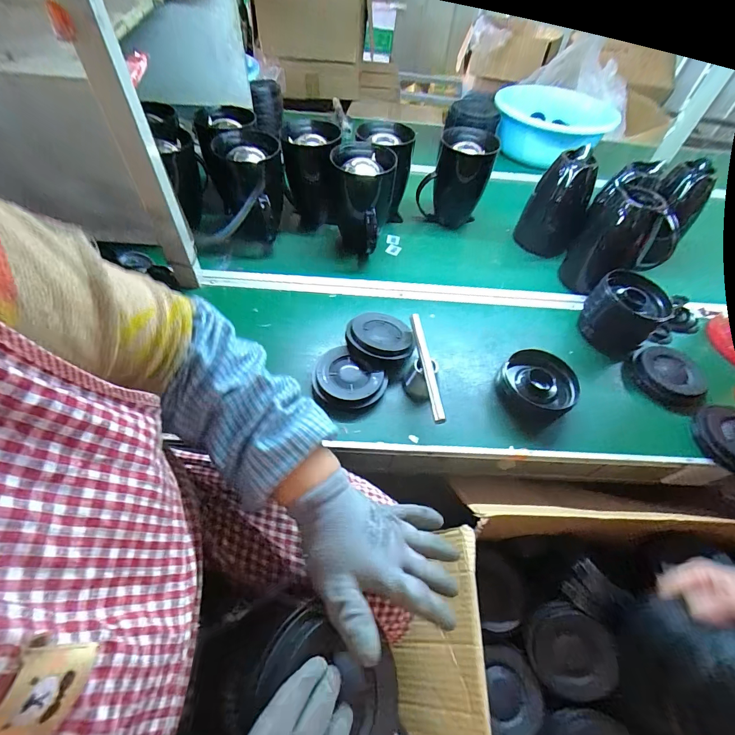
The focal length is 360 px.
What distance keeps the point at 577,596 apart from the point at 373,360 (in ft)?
1.523

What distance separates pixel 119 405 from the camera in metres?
0.232

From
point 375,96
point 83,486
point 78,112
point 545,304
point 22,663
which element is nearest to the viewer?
point 22,663

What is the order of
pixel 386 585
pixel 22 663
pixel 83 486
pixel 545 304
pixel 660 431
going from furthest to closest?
1. pixel 545 304
2. pixel 660 431
3. pixel 386 585
4. pixel 83 486
5. pixel 22 663

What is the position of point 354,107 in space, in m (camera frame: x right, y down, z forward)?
(-0.068, -1.411, 1.972)

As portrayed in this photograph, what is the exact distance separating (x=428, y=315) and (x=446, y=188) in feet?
1.333

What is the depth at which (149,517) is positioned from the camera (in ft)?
0.754

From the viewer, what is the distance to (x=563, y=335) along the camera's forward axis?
2.446ft

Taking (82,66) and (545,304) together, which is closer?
(82,66)

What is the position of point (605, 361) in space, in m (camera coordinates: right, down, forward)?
(0.471, -0.013, 0.721)

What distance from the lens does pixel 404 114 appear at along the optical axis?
1899 millimetres

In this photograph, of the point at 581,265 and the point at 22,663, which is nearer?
the point at 22,663

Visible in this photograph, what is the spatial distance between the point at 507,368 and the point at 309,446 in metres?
0.458

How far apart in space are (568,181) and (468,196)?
0.802 ft

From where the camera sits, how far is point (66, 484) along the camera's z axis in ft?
0.628

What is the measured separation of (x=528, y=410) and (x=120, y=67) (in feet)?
2.396

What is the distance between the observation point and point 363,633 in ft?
0.835

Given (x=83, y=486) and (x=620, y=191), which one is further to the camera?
(x=620, y=191)

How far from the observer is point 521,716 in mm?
501

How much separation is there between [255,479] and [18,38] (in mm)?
649

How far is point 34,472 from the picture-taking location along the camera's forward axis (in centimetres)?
17.9

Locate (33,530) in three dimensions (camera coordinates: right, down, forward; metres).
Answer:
(-0.159, 0.078, 0.173)

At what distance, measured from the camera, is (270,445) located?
0.291 m
